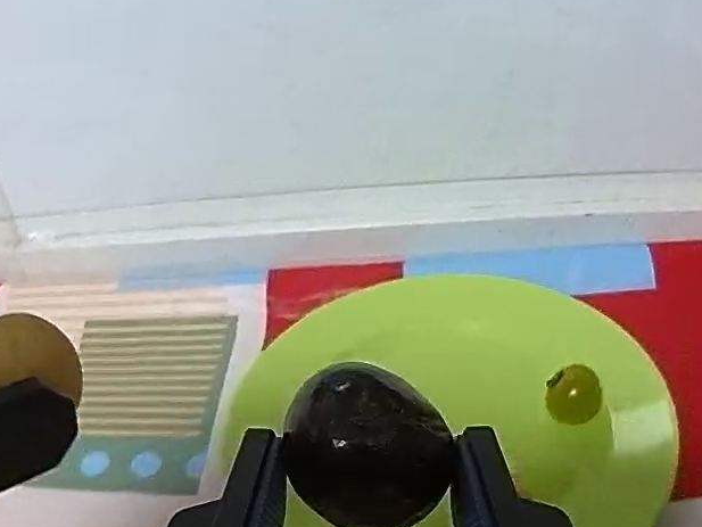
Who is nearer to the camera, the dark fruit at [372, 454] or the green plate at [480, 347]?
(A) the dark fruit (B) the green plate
(A)
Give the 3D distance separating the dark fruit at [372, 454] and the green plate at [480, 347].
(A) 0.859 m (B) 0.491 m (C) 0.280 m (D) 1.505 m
(C)
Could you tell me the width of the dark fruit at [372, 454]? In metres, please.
0.029 m
